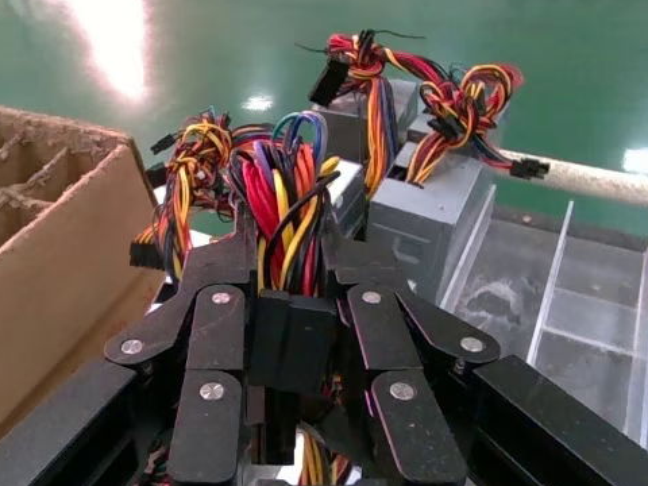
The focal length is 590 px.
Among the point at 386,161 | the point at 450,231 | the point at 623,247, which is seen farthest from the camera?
the point at 623,247

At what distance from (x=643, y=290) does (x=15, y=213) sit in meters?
0.569

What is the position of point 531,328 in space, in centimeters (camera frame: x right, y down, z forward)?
(17.4, 7.2, 53.2)

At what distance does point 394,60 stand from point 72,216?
0.323 metres

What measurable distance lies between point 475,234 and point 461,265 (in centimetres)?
3.9

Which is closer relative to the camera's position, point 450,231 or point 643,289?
point 450,231

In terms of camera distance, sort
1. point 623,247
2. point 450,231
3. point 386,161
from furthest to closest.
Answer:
point 623,247 → point 386,161 → point 450,231

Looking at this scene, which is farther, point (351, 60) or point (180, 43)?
point (180, 43)

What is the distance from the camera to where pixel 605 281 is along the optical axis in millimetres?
556

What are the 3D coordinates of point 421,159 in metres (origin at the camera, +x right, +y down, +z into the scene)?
(0.072, -0.063, 0.453)

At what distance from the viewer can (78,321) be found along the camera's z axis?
0.522 meters

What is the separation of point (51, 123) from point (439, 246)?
434mm

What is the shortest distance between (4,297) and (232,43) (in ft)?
10.033

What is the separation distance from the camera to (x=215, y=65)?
10.127 feet

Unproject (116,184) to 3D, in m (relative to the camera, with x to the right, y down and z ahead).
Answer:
(-0.199, -0.056, 0.542)

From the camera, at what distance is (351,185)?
18.26 inches

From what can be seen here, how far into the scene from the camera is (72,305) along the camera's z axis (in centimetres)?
51.2

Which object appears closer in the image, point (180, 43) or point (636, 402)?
point (636, 402)

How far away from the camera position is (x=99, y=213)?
1.726ft

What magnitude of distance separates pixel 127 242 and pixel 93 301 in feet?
0.220

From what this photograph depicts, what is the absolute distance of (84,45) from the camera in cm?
337.3

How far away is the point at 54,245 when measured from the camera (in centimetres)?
48.7

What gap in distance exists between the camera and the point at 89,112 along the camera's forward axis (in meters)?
2.780
